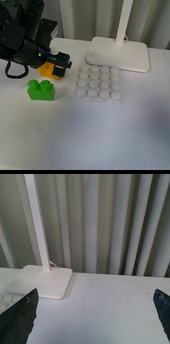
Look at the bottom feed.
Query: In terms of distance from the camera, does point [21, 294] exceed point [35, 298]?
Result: yes
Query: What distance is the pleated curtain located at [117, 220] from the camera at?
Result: I'd estimate 51.8 cm.
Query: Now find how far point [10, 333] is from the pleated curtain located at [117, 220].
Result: roughly 50.8 cm
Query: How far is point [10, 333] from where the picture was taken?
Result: Estimated at 6.6 cm.
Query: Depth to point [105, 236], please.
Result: 58.1 cm or so.
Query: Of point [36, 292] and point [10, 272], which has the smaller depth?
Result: Point [36, 292] is closest.
